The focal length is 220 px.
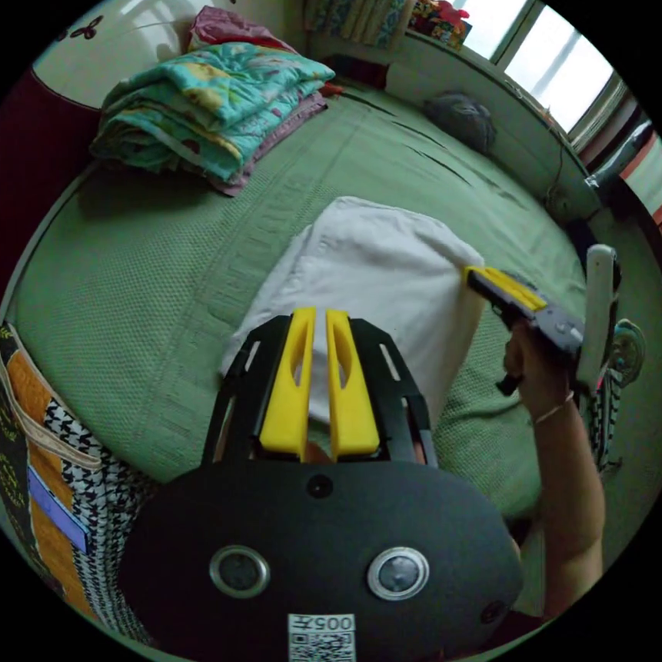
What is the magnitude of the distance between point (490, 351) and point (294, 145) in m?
0.572

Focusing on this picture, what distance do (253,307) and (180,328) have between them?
3.77 inches

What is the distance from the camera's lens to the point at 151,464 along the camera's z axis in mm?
174

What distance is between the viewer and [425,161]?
469 mm

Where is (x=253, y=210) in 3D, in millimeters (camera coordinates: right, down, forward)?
(-119, -186, 289)

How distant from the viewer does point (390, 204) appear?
1.176ft

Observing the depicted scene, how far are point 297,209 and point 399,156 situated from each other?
0.379 metres

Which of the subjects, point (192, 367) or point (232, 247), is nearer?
point (192, 367)

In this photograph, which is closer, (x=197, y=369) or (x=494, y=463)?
(x=197, y=369)

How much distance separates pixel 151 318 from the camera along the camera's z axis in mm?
211

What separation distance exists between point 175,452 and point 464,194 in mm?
803

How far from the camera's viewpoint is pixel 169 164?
0.235m

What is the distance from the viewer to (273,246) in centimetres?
27.8

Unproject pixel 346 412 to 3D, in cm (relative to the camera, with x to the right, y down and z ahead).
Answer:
(0.5, 2.8, 7.2)

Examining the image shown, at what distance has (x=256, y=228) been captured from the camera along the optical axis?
0.920ft

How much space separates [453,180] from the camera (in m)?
0.473

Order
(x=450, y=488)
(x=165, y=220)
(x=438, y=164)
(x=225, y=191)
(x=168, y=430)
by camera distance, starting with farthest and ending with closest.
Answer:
(x=438, y=164)
(x=225, y=191)
(x=165, y=220)
(x=168, y=430)
(x=450, y=488)

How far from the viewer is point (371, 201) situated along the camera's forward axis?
0.350m

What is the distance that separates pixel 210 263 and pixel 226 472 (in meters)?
0.275

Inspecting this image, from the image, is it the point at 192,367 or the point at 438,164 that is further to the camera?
the point at 438,164

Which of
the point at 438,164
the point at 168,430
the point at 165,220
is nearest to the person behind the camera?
the point at 168,430

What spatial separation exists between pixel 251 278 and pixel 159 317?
0.129 m

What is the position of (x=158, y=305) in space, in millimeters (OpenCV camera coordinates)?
(-216, -30, 218)
